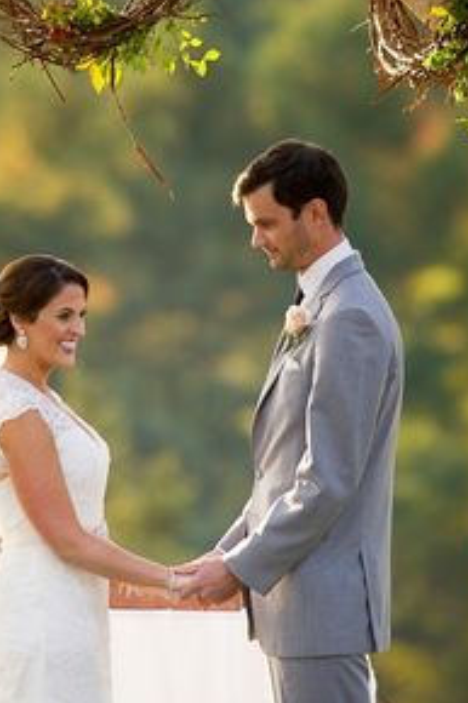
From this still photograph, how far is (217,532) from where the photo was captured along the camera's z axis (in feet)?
185

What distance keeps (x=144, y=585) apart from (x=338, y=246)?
3.00ft

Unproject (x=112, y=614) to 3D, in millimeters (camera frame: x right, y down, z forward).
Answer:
(-378, 819, 15245)

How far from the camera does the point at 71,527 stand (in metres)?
11.5

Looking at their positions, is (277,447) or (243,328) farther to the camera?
(243,328)

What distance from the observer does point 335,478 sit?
431 inches

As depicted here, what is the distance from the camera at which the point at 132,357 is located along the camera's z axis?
196 ft

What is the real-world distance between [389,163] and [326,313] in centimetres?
4905

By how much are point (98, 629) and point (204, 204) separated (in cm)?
4833

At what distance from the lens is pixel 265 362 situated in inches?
2257

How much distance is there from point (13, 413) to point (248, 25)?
167 ft

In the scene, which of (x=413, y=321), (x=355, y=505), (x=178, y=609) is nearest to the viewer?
(x=355, y=505)

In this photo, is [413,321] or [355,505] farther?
[413,321]

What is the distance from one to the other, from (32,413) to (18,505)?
0.83ft

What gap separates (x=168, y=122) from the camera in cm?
6029

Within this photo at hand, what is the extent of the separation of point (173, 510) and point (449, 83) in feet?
138

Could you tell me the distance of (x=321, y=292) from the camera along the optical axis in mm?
11302

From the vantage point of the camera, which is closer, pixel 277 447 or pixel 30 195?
pixel 277 447

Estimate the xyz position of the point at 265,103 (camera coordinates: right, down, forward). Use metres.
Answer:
(0.39, -3.05, 60.03)

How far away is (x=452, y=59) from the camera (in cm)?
1273

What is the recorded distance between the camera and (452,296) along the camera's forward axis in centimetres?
5671

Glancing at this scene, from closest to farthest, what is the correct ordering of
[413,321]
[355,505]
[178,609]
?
1. [355,505]
2. [178,609]
3. [413,321]

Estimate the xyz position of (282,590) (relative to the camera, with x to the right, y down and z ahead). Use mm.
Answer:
(110, 544, 11157)
